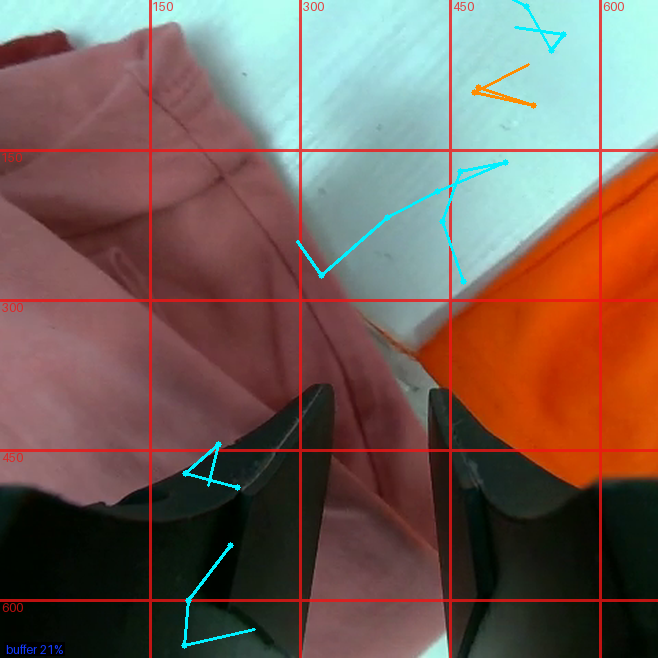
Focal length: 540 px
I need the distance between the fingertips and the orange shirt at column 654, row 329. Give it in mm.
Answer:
97 mm.
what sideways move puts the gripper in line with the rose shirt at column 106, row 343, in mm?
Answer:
Left 64 mm.
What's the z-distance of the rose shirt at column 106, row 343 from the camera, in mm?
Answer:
125 mm.
